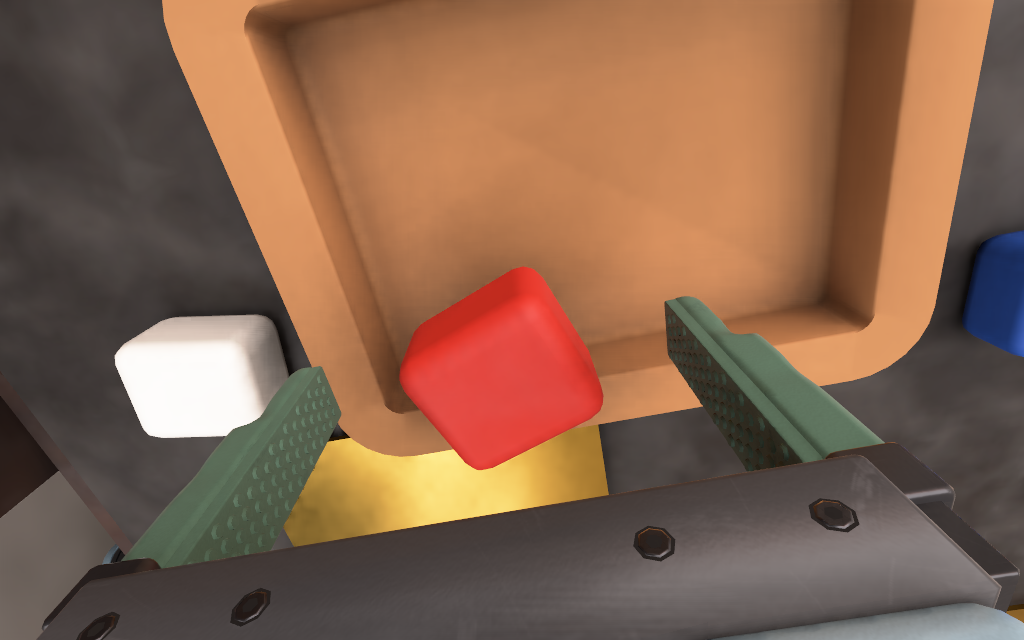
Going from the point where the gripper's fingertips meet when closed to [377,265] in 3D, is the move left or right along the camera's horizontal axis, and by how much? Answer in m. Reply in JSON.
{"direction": "left", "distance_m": 0.052}

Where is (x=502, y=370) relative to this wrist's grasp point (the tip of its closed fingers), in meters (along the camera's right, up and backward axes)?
(0.003, -0.002, 0.013)

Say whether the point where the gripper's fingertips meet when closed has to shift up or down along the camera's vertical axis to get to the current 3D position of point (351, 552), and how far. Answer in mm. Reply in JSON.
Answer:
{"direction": "down", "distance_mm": 18}

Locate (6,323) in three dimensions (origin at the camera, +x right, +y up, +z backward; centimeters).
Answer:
(-23.0, -0.2, -21.1)

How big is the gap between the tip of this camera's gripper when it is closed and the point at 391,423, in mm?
69

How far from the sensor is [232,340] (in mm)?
183

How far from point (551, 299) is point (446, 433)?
0.180 feet

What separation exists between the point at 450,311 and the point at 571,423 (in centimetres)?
5.5

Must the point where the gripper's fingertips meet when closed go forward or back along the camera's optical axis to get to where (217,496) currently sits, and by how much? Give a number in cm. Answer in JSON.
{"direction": "back", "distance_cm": 5.2}

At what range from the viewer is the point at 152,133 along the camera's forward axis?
17.9 cm

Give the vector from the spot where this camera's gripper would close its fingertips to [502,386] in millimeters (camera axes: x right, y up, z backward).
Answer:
(3, -7, 11)

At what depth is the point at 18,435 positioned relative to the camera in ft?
0.804

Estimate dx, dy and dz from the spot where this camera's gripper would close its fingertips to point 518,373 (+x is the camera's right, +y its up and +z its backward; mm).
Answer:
(7, -3, 13)

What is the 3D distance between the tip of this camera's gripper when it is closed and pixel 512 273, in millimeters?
29

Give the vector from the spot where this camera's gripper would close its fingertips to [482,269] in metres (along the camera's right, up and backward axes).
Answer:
(-0.007, 0.035, -0.048)

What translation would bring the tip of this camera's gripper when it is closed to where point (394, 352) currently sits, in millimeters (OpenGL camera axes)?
(-48, -2, -60)

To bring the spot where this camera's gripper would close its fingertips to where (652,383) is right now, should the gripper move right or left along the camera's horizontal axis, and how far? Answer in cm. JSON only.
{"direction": "right", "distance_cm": 6.3}

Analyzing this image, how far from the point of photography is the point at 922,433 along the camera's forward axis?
24.6cm

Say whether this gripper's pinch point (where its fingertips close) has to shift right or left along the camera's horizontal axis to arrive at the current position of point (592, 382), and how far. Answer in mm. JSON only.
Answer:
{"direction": "right", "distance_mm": 31}
